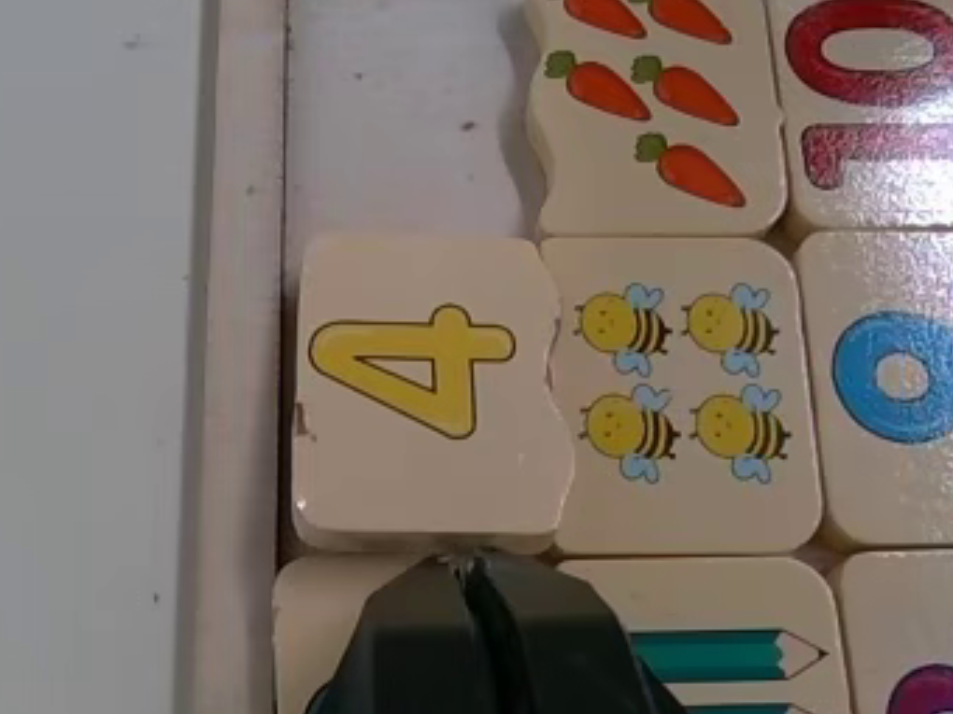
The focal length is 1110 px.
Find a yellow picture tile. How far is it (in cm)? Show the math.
Position in the image: (682, 390)
Opposite edges: (555, 401), (809, 388)
Span in pixels = √((809 - 555)² + (401 - 388)²) = 254 px
Physical span ≈ 2.7 cm
Distance from the camera = focal length · physical span / span in pixels = 1110 · 2.7 / 254 = 11.8 cm
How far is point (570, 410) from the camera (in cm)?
11.6
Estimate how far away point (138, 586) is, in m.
0.11
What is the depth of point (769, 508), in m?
0.11
